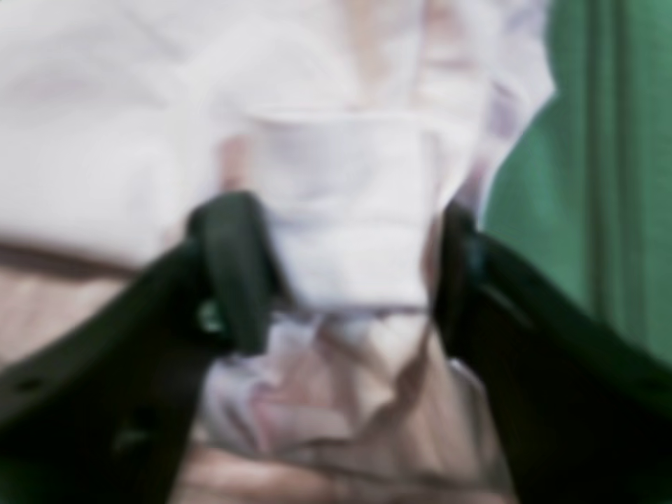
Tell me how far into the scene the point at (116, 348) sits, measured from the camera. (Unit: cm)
Approximately 6.5 centimeters.
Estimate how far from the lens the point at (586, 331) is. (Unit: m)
Approximately 0.062 meters.
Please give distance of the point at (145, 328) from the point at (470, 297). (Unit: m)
Approximately 0.065 meters.
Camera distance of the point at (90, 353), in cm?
Approximately 6.2 centimeters.
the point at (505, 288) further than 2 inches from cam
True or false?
True.
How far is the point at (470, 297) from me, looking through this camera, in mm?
Approximately 82 millimeters.
